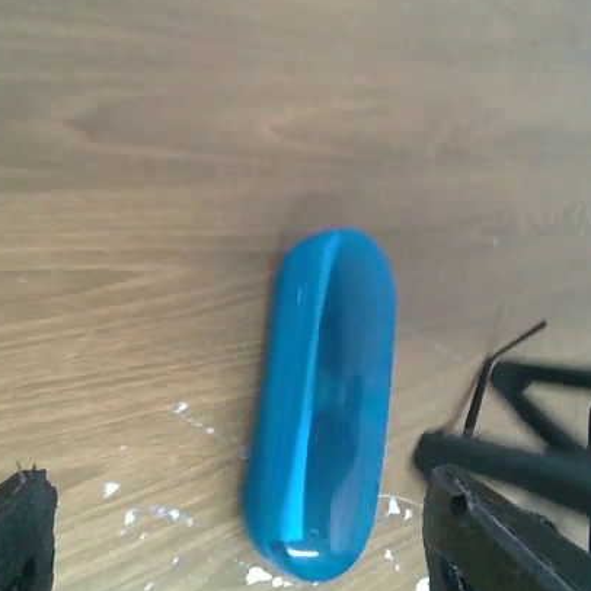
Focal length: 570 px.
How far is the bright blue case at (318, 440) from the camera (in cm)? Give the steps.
Physical span ≈ 15.9 cm
Opposite edges: (298, 577), (351, 230)
Span in the image = √((351 − 298)² + (577 − 230)²) = 351 px
Distance = focal length × physical span / span in the image = 570 × 15.9 / 351 = 25.8 cm
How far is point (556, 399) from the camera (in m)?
0.408
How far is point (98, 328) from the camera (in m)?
0.242
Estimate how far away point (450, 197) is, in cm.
37.9
